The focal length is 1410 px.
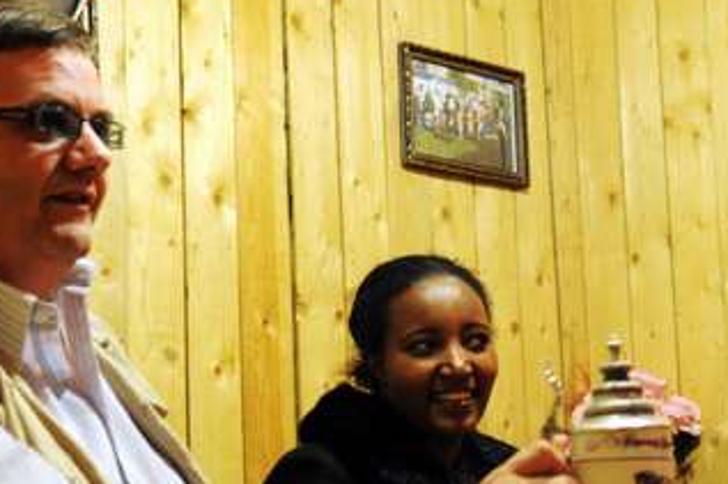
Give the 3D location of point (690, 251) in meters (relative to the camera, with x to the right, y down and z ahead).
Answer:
(0.90, 0.03, 3.85)

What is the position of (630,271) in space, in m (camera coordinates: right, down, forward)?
(0.76, 0.08, 3.98)

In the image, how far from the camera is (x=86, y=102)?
190cm

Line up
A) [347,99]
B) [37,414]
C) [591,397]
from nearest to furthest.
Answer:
[591,397], [37,414], [347,99]

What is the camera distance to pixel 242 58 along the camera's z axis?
3.37 meters

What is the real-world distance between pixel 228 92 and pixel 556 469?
6.95ft

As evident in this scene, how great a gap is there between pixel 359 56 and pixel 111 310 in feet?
3.54

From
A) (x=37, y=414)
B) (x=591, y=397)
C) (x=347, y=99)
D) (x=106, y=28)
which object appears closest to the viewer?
(x=591, y=397)

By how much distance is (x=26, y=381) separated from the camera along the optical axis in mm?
1726

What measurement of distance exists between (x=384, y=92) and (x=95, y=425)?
1.99 m

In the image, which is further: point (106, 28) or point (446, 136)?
point (446, 136)

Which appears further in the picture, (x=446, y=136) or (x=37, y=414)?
(x=446, y=136)

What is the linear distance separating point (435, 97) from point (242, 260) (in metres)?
0.87

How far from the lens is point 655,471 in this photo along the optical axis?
1278mm

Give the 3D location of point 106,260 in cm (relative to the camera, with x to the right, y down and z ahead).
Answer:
(-54, 4, 299)

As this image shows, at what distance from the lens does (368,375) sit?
9.62 ft

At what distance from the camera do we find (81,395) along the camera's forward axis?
193 cm

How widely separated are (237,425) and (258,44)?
3.03ft

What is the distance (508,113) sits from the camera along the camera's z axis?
4.06 meters

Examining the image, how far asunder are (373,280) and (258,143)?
57 cm

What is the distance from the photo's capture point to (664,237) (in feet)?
12.8

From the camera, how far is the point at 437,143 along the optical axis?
382 cm

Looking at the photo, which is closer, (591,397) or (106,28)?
(591,397)
